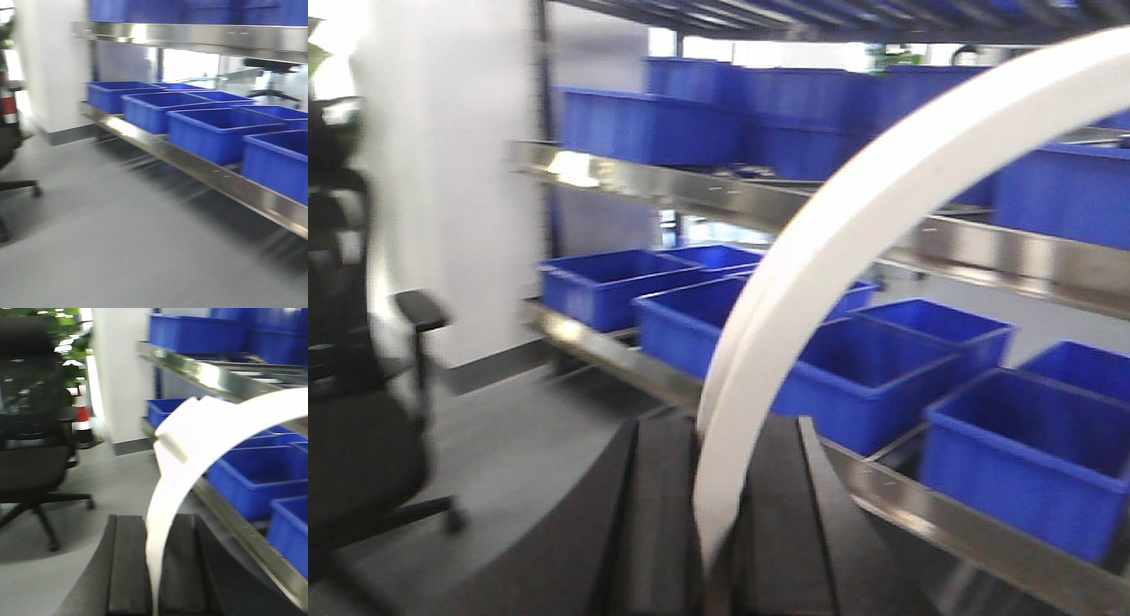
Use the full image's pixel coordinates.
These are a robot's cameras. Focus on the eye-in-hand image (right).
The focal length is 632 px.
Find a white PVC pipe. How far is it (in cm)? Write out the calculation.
Location: (848, 211)
Endpoints: (701, 449), (1072, 40)
Size in the image = √((1072 − 701)² + (449 − 40)²) = 552 px
True size ≈ 7.1 cm
Distance from the camera = focal length × true size ÷ size in the image = 632 × 7.1 ÷ 552 = 8.1 cm
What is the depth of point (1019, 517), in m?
1.159
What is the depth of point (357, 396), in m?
1.517
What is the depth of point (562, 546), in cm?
7.4
